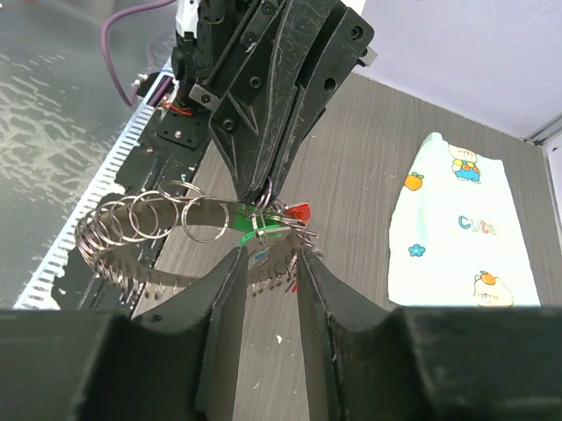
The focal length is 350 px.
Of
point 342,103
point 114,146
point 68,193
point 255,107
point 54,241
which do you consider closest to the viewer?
point 255,107

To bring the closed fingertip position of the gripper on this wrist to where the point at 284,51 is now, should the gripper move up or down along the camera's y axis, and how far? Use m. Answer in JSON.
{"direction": "up", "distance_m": 0.102}

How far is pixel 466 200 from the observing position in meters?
0.65

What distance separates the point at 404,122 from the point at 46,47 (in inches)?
26.74

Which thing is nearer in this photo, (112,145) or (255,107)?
(255,107)

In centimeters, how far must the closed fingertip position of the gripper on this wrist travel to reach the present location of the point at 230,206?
3.6

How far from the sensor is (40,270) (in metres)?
0.43

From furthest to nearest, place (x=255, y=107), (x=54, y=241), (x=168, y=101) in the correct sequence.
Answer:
(x=168, y=101), (x=54, y=241), (x=255, y=107)

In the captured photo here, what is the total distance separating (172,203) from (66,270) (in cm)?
35.6

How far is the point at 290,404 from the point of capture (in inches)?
17.03

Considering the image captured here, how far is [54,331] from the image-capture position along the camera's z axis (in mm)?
33

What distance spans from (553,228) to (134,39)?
901mm

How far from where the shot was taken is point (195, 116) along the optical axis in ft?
1.91

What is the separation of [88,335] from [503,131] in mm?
1017

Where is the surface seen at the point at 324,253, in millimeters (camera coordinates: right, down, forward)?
(75, 62, 538)

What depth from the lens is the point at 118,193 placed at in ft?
1.63

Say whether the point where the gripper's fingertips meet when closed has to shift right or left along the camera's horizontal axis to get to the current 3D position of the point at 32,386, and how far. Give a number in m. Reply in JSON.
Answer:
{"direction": "left", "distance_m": 0.019}

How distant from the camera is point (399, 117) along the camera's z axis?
0.73 m

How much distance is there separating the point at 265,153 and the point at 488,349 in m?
0.14

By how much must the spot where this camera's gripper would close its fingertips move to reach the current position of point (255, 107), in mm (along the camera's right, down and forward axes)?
(-10, -80, 52)

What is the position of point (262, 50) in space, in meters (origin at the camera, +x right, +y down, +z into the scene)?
(-0.008, -0.093, 0.194)

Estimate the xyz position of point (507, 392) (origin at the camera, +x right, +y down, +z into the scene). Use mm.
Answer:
(20, 16, 30)

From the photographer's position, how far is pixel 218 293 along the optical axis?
0.307 ft

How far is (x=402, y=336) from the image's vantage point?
1.32 inches

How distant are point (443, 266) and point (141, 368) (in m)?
0.61

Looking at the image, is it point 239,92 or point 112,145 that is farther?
point 112,145

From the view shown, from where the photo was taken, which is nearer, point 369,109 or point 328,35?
point 328,35
